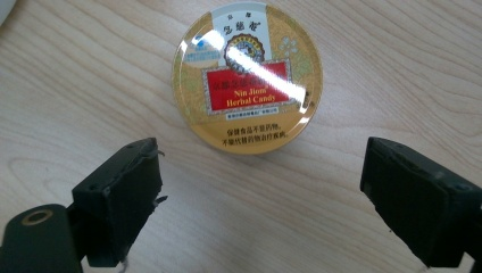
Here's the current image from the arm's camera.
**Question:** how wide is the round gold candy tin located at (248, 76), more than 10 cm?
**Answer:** No

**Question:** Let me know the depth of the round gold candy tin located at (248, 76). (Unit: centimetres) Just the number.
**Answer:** 11.2

